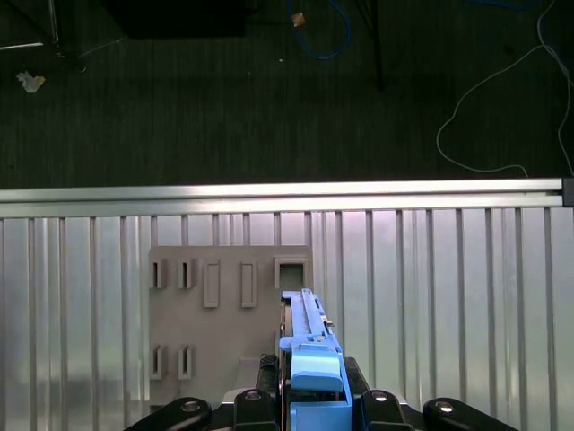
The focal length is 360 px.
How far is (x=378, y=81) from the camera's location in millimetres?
1308

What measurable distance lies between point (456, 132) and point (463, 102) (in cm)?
11.5

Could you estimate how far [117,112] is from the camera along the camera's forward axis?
1.284 metres

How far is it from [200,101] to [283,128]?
0.320 meters

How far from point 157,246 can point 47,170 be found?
1104mm

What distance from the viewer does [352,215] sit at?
462mm

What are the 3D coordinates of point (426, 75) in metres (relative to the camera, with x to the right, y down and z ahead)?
(0.519, -0.538, 1.316)

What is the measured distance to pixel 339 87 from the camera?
1.302 m

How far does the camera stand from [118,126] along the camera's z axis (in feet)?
4.209

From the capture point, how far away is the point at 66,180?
127.4cm

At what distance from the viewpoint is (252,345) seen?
44.7cm

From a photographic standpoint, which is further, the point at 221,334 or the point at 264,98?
the point at 264,98

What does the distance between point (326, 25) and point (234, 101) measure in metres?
0.443

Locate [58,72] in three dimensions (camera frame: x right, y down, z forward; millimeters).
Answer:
(-834, -539, 1280)

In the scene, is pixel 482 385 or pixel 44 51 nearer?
pixel 482 385

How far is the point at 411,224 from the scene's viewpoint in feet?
1.523
